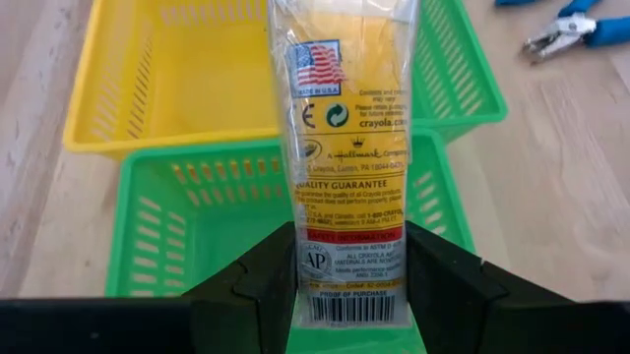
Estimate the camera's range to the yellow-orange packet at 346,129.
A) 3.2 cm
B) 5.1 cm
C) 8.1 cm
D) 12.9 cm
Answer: C
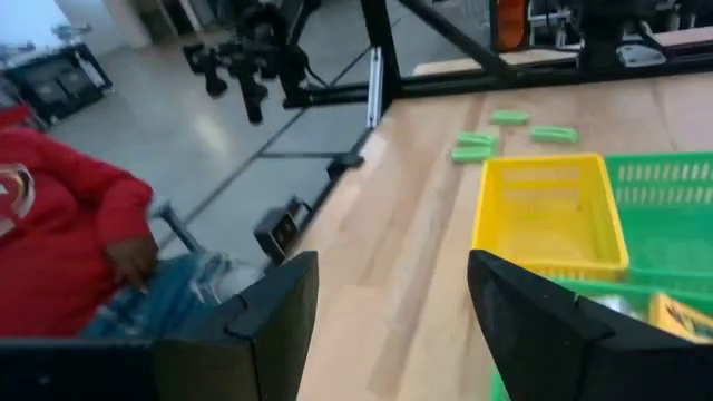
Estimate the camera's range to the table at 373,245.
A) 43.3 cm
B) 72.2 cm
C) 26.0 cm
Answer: A
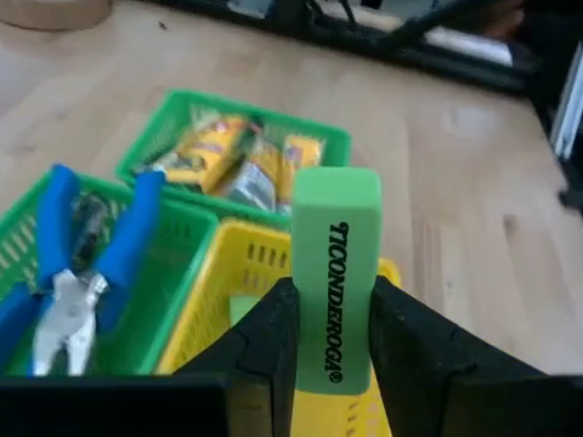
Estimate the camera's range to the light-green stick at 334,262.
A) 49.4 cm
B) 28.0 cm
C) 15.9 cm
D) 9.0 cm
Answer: D
